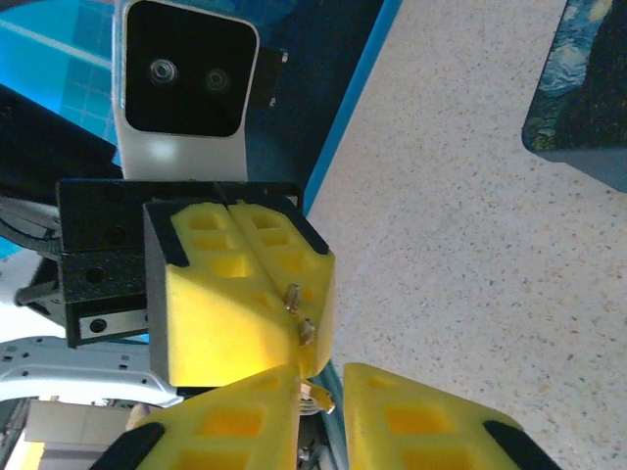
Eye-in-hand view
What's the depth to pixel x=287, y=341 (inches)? ~3.6 inches.
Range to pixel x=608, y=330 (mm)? ~201 millimeters.
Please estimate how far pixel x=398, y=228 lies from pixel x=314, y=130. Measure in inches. ~14.1 inches.
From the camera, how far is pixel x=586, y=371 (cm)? ~20.5 centimeters.
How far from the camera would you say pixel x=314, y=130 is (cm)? ~69.5 centimeters.
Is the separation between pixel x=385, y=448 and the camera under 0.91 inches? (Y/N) N.
